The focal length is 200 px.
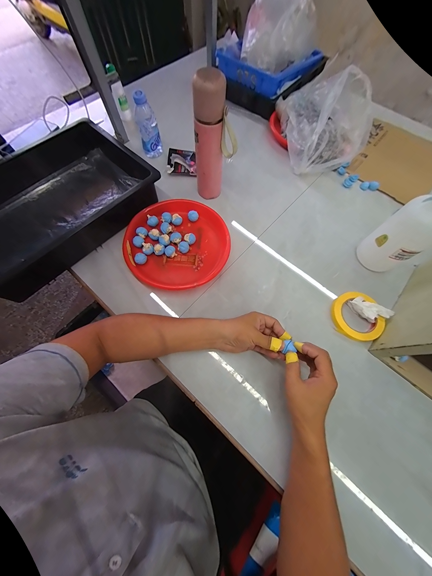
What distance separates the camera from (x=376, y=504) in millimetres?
347

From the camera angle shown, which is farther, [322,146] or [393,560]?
[322,146]

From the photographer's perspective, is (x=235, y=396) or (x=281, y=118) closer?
(x=235, y=396)

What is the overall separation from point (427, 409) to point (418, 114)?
1.962 m

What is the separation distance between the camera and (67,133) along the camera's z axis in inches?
21.12

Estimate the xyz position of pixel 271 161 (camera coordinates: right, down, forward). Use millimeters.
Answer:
(176, -403, 648)

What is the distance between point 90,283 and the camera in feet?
1.594

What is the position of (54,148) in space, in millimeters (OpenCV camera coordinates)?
(-423, -366, 530)

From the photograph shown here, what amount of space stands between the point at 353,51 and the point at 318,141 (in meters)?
1.587

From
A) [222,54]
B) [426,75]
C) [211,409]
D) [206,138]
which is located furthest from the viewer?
[426,75]

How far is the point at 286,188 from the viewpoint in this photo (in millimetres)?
609

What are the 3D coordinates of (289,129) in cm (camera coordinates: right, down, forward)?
(22.3, -48.0, 61.4)

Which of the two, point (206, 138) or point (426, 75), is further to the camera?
point (426, 75)

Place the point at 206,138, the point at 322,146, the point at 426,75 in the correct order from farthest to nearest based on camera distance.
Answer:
the point at 426,75 > the point at 322,146 > the point at 206,138

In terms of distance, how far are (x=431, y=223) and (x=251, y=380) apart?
44.9 centimetres

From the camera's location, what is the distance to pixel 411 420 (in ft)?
1.283

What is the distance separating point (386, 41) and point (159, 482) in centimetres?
239.0

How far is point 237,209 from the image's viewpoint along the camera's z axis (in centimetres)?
57.6

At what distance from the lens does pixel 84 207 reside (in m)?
0.542

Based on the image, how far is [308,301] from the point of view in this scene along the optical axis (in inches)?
18.82

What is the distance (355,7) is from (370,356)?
2.145 metres

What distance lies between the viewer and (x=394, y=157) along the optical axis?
26.23 inches

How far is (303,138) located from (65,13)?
0.604 meters
